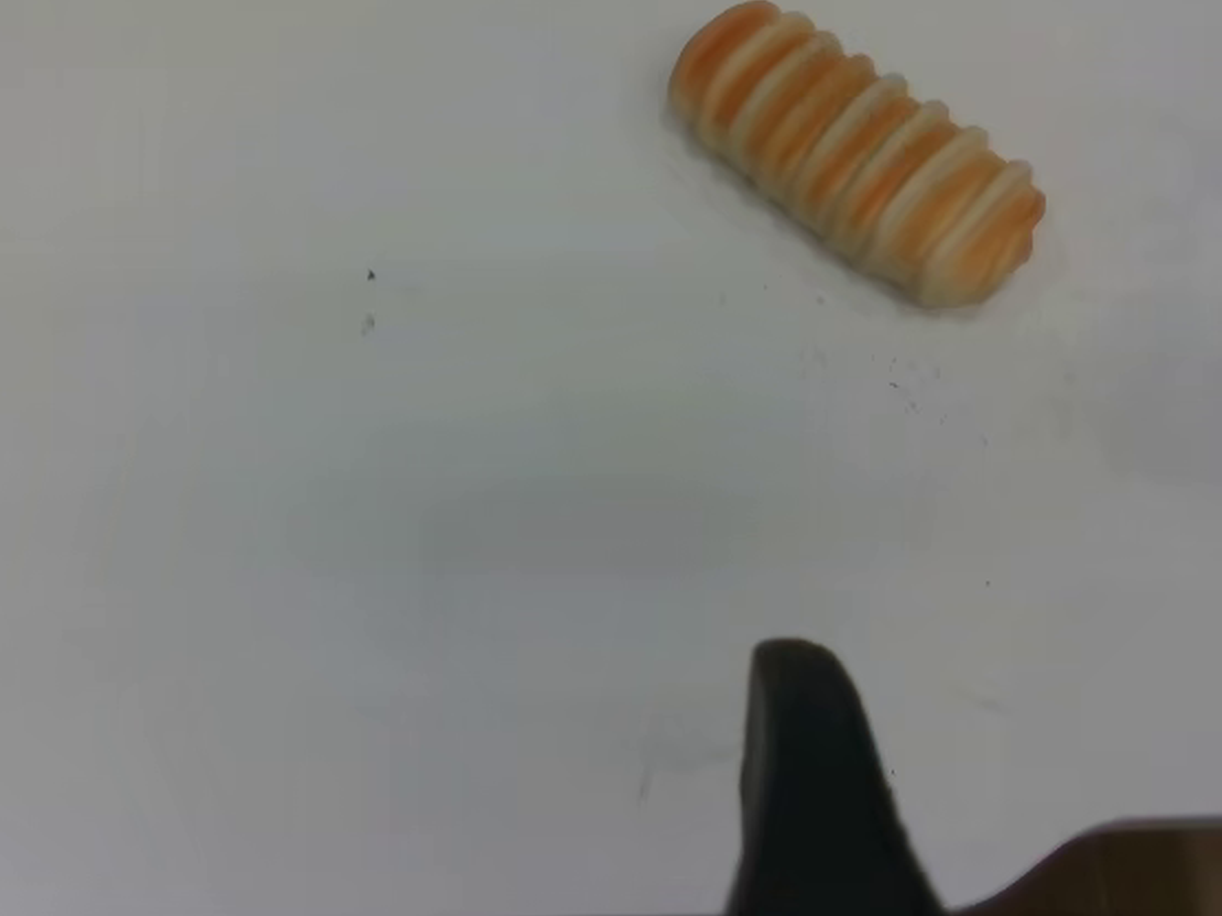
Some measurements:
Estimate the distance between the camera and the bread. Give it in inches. 17.8 inches.
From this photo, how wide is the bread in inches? 2.3 inches or so.
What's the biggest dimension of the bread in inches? around 5.4 inches
